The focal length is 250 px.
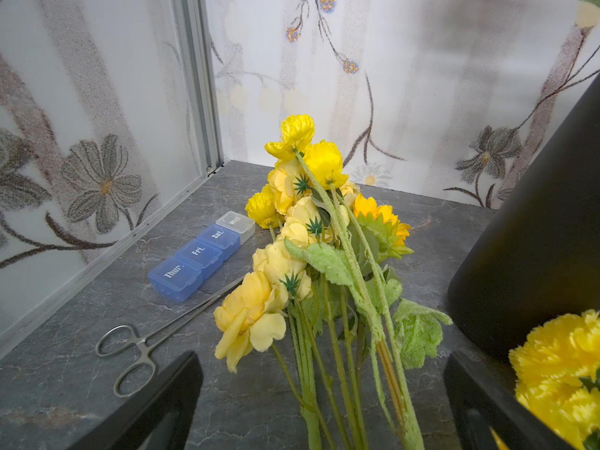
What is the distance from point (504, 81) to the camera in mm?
340

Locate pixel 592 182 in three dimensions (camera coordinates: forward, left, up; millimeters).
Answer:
(134, -172, 24)

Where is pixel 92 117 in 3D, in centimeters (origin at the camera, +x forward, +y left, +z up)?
(30.5, 23.4, 11.5)

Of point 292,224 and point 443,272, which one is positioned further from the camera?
point 443,272

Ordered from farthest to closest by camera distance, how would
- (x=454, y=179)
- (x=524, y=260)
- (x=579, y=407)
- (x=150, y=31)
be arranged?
(x=454, y=179)
(x=150, y=31)
(x=524, y=260)
(x=579, y=407)

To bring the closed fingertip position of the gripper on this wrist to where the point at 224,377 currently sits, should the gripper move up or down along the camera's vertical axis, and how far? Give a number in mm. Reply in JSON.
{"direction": "down", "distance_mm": 55}

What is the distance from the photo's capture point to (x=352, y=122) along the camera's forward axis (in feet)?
1.365

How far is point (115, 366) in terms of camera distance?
19.4 centimetres

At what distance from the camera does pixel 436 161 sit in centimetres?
41.2

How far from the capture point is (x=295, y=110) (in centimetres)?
42.9

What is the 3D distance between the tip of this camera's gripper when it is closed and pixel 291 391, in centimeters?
10.8

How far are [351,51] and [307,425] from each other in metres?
0.425

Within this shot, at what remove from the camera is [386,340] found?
0.533 feet

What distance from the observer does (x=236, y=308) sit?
189 millimetres

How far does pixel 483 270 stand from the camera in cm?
20.4

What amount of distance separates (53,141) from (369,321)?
34.4 centimetres

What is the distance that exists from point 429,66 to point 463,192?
0.206m

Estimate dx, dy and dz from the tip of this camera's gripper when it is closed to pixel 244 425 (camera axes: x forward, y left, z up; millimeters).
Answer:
(72, 43, -72)

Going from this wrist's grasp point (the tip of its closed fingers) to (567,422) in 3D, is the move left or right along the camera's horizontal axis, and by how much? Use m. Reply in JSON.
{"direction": "right", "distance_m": 0.131}

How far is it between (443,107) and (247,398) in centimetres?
43.1

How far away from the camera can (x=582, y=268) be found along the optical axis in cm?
14.3

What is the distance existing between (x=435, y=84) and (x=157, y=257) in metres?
0.432

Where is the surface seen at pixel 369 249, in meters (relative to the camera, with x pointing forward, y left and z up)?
(0.199, -0.057, -0.018)

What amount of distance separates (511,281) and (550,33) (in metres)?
0.355

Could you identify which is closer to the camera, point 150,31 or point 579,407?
point 579,407

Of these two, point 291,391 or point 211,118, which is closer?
point 291,391

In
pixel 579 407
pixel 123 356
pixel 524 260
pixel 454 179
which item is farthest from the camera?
pixel 454 179
